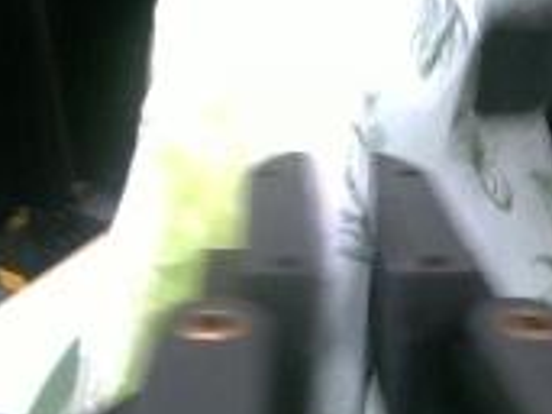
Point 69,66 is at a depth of 1.68 metres.
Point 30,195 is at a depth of 1.75 metres.
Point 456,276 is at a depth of 0.08 metres.
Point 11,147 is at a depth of 1.65 metres.
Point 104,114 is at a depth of 1.73 metres.
